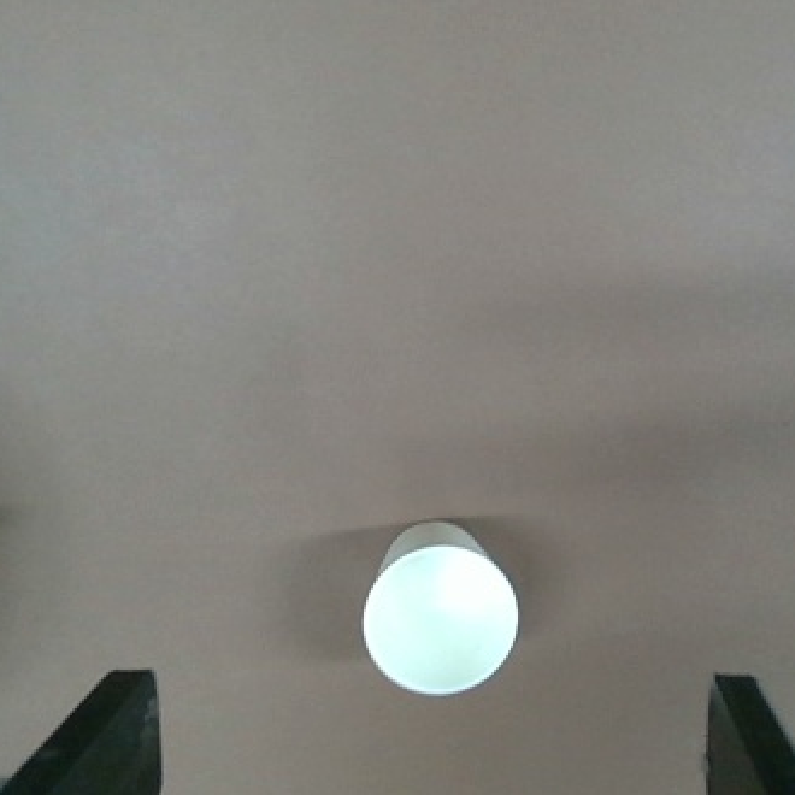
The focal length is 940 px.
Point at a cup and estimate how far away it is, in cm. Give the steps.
Location: (442, 613)
Opposite edges: (383, 561), (495, 674)
Apparent size = √((495 - 383)² + (674 - 561)²) = 159 px
Actual size ≈ 8.1 cm
Distance = focal length × actual size / apparent size = 940 × 8.1 / 159 = 47.9 cm
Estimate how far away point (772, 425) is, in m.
0.562
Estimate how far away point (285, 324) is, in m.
0.518
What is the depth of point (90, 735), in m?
0.129
